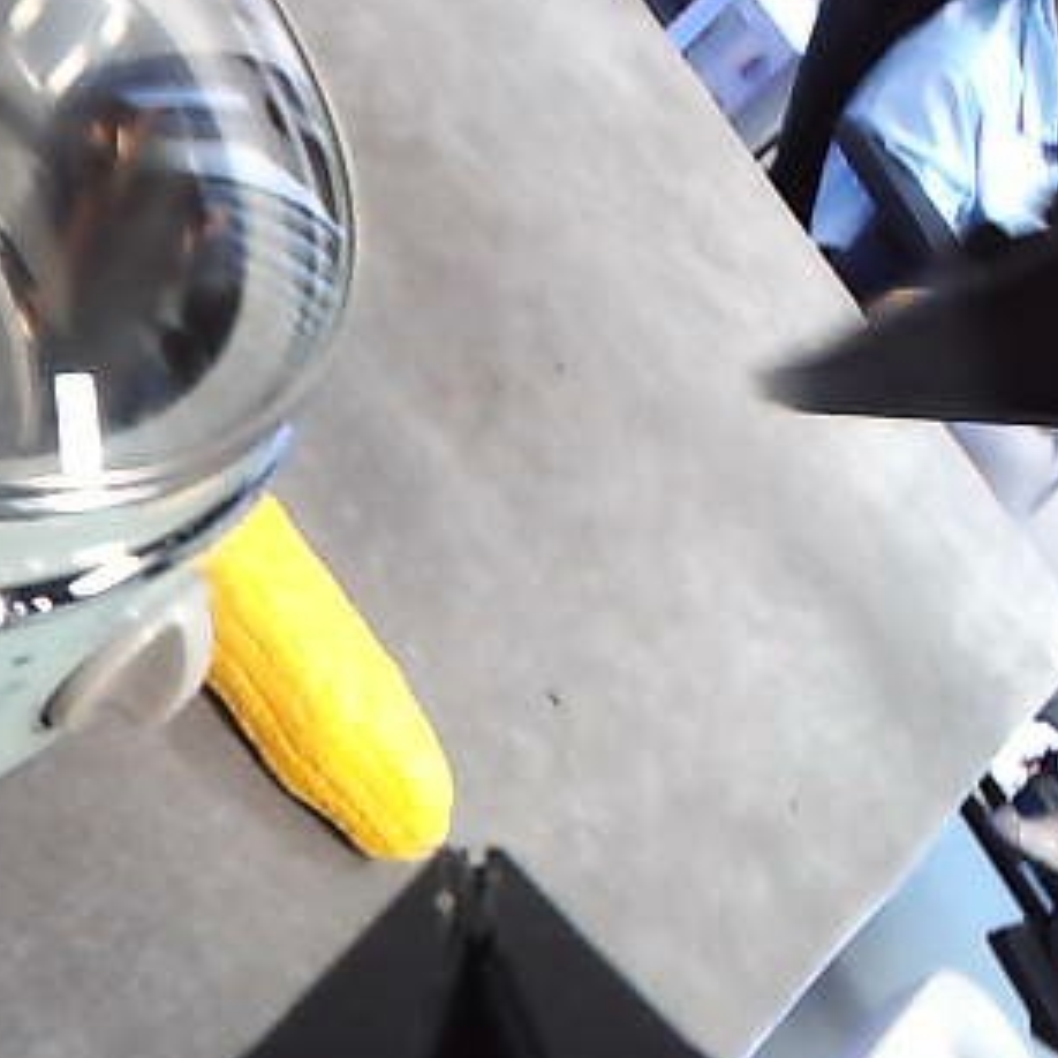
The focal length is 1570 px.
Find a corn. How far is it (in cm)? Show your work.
Location: (309, 679)
Edge pixels: (253, 741), (383, 649)
Apparent span = √((383 − 253)² + (741 − 649)²) = 159 px
Actual span ≈ 4.5 cm
Depth = focal length × actual span / apparent span = 1570 × 4.5 / 159 = 44.4 cm
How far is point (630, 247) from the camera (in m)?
0.776
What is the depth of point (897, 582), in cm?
77.0
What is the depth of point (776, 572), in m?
0.690
